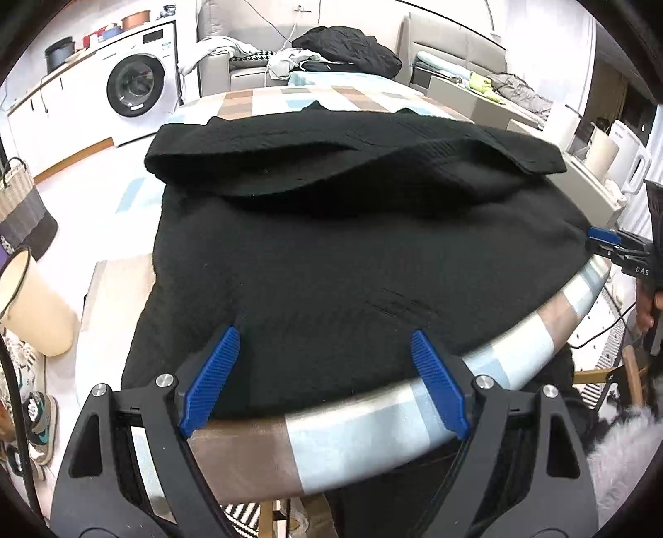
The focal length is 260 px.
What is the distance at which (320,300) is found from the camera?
0.156 meters

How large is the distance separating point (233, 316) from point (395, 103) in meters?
0.645

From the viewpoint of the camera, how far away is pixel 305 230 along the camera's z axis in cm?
19.2

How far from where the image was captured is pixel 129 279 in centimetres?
17.1

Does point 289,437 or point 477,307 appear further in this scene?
point 477,307

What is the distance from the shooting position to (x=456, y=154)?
0.213 m

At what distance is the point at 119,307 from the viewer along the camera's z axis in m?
0.153

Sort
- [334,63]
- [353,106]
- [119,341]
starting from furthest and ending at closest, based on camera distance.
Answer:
1. [334,63]
2. [353,106]
3. [119,341]

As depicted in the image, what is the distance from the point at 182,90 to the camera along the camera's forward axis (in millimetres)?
1502

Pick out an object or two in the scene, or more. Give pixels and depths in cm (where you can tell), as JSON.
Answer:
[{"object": "checked tablecloth", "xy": [365, 439], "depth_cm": 11.6}, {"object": "black garment", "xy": [352, 257], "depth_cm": 17.9}, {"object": "cream bin", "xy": [33, 306]}]

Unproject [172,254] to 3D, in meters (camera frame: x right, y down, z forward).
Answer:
(-0.112, -0.005, 0.164)

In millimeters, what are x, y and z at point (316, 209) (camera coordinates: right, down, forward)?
(-7, -43, 209)

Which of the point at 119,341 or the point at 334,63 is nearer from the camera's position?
the point at 119,341

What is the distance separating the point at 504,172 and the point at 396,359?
0.257m

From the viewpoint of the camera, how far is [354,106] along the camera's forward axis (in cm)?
49.1

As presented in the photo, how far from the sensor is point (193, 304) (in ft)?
0.456

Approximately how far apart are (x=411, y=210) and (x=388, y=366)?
0.141 m

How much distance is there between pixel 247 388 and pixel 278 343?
0.105ft
